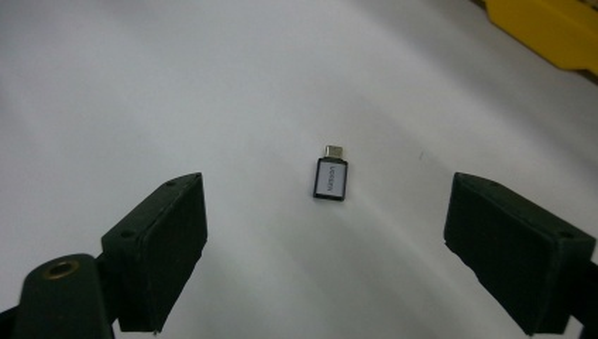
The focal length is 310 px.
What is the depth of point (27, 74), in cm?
17.3
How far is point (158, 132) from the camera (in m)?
0.158
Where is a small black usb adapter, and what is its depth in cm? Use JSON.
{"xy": [330, 174], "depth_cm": 14.2}
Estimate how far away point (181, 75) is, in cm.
17.2
